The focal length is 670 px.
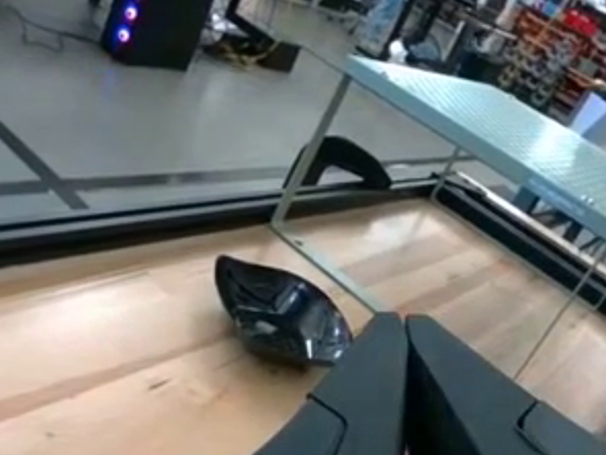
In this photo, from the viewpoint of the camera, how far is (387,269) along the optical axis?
567 mm

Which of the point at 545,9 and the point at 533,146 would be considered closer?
the point at 533,146

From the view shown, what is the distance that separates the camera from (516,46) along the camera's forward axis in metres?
4.546

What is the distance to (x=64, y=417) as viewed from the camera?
0.296 meters

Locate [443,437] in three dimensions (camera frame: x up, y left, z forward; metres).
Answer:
(-0.024, -0.016, 0.076)

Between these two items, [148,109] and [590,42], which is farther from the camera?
[590,42]

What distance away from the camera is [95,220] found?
41.7cm

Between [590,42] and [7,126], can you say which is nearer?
[7,126]

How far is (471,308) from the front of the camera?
570 mm

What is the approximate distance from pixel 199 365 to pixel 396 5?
4760 mm

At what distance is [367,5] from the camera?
483.5cm

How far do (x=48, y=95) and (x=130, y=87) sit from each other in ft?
1.838

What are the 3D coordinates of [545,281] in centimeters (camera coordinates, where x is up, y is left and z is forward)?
(-6.0, -26.6, 70.9)

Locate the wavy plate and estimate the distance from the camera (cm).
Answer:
(285,312), 41.7 cm

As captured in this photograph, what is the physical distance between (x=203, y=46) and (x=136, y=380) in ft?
14.109

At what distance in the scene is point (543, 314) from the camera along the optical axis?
62.5 cm

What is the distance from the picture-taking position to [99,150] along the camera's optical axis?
8.399 ft

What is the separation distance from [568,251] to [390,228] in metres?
0.259
